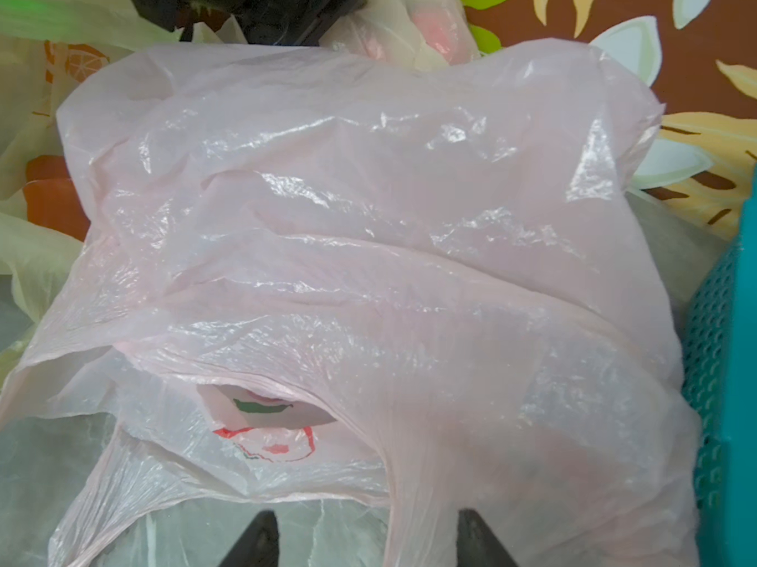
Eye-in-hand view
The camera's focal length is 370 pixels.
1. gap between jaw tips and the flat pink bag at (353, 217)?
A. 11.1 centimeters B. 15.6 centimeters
A. 11.1 centimeters
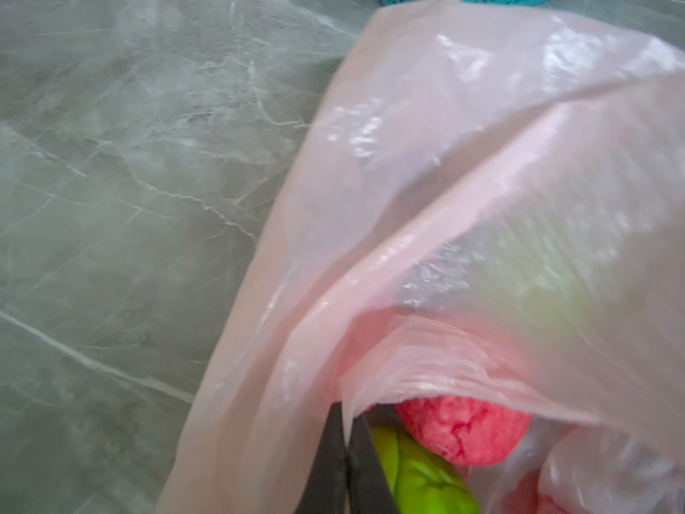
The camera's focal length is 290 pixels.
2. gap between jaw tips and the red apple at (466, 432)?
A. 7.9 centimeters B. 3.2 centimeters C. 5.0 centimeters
A. 7.9 centimeters
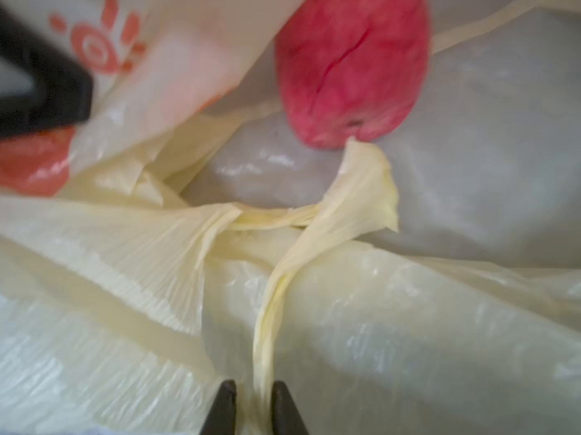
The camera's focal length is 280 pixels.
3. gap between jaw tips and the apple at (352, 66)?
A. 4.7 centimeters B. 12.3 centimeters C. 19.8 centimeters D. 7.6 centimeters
B. 12.3 centimeters
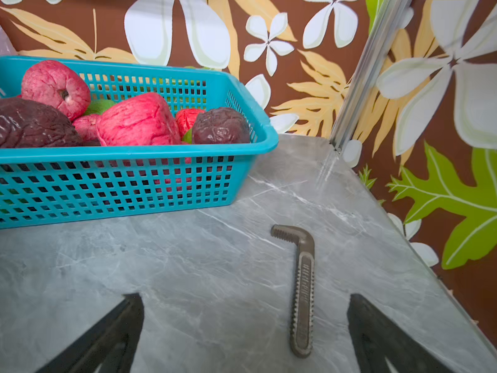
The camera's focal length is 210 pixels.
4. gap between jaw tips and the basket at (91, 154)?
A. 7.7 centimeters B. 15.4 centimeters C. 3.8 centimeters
B. 15.4 centimeters
